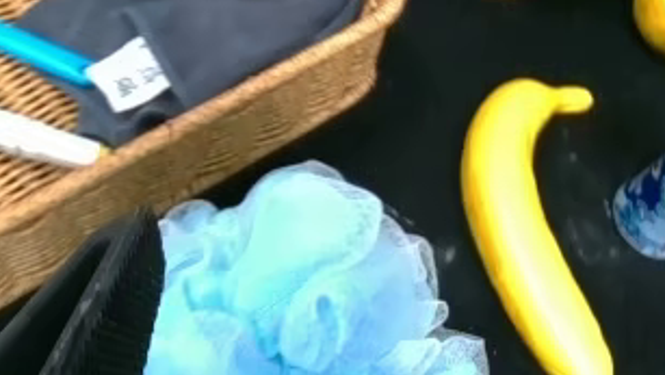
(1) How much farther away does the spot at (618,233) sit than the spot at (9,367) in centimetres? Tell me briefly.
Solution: Roughly 29.2 cm farther from the camera.
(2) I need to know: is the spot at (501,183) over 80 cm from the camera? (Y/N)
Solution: N.
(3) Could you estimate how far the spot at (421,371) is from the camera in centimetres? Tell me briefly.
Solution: 24.1 cm, roughly.
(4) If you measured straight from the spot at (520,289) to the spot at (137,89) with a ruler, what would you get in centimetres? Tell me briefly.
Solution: About 20.1 cm, straight-line.
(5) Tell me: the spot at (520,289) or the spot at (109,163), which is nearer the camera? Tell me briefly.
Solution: The spot at (109,163), I think.
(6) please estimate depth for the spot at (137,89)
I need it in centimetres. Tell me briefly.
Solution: I'd estimate 32.5 cm.
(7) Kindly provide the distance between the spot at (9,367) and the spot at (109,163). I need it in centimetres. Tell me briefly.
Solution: Straight line: 20.0 cm.
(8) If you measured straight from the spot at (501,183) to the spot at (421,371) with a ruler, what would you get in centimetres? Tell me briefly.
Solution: It's about 13.6 cm.
